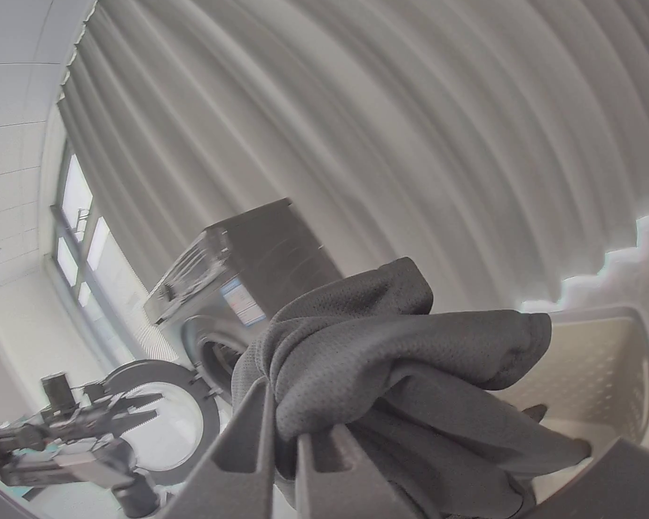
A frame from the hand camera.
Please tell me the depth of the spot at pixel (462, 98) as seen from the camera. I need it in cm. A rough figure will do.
57 cm
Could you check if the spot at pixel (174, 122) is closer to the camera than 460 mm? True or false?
False
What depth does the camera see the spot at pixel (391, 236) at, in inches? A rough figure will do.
31 in
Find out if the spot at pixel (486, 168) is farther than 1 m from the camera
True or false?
False
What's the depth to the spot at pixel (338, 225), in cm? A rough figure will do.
87 cm
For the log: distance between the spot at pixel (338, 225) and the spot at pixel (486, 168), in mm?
516 mm
